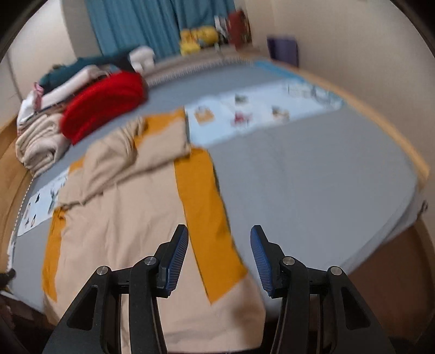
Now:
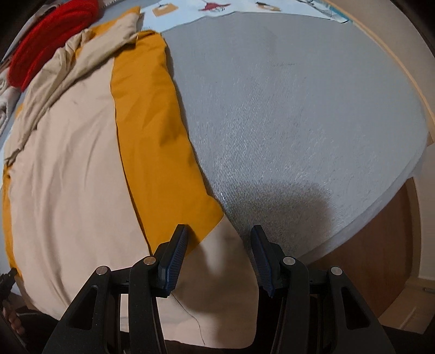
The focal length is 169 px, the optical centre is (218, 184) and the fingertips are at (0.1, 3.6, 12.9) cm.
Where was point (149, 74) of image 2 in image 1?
[206, 190]
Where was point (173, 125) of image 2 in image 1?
[223, 228]
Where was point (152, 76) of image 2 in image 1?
[208, 193]
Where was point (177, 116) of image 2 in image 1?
[225, 222]
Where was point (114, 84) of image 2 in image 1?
[181, 190]
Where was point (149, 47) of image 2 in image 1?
[201, 164]
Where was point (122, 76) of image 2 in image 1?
[185, 185]
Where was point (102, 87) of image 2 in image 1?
[169, 188]
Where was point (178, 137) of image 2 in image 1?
[225, 232]
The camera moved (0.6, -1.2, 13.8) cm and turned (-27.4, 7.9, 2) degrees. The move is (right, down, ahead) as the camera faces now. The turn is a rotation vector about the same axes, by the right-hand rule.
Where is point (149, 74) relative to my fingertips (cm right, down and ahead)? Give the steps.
Match in image 1: (206, 190)
Lens distortion: too large to triangulate
Depth ~ 14.2 cm
Right of the camera ~ -7.4 cm
Down from the camera ~ -11.9 cm
Offset = (right, down, depth) - fingertips = (-7.4, -11.9, 14.2) - (0.1, 3.6, 12.9) = (-7.5, -15.5, 1.3) cm
If I closed now, would that point be between the fingertips? no
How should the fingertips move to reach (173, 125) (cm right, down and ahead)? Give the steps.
Match in image 1: (223, 228)
Lens distortion: too large to triangulate
Depth ~ 13.5 cm
Right of the camera ~ -3.8 cm
Down from the camera ~ -5.0 cm
Offset = (right, down, depth) - fingertips = (-3.8, -5.0, 13.5) - (0.1, 3.6, 12.9) = (-3.9, -8.6, 0.6) cm
If I closed now, would that point be between the fingertips? no
